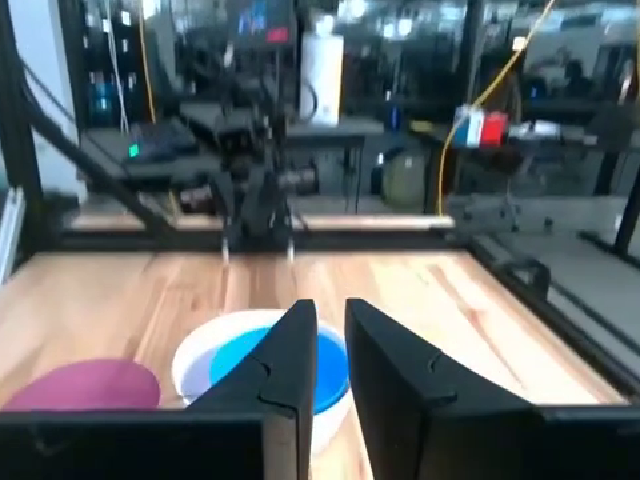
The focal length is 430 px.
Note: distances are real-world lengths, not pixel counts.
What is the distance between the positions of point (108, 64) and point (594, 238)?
3917mm

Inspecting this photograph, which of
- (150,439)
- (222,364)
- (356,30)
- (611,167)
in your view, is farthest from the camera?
(611,167)

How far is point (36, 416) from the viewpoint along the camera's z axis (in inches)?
1.31

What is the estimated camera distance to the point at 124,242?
71.1 centimetres

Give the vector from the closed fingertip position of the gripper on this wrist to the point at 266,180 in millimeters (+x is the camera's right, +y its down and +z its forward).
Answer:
(-71, -92, 423)

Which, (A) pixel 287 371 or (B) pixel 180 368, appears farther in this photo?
(B) pixel 180 368

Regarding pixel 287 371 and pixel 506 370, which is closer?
pixel 287 371

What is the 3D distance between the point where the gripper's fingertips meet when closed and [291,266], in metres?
0.587

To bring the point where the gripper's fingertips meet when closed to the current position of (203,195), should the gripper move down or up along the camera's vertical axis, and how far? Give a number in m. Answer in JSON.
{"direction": "up", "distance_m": 0.077}

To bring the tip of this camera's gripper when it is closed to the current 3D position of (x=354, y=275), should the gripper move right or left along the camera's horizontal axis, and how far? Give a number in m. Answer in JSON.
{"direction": "right", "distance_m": 0.047}

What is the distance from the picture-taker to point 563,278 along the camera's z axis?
2.754 metres

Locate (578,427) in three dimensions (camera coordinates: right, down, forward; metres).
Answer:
(0.021, 0.015, 0.037)

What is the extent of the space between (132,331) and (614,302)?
2.730m

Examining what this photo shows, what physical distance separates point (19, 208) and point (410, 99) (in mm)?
3216

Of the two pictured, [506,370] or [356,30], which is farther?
[356,30]

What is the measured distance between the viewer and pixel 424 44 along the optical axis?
132.78 inches

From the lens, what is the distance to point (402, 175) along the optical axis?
3524 millimetres

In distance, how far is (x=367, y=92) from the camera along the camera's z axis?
3.517 metres

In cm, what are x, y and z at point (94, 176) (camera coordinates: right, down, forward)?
(-36.6, -10.2, 67.8)

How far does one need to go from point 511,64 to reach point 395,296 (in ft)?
8.055

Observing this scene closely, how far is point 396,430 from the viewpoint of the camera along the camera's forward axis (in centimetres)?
7.1

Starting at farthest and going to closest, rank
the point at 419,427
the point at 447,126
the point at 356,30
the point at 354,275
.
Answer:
the point at 356,30 > the point at 447,126 > the point at 354,275 > the point at 419,427

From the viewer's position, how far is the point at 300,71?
1147 mm

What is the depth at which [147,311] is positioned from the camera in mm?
546

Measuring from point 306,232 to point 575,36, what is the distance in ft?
11.514

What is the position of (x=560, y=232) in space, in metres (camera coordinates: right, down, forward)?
(1.920, -0.058, 3.591)

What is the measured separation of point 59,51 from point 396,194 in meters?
2.683
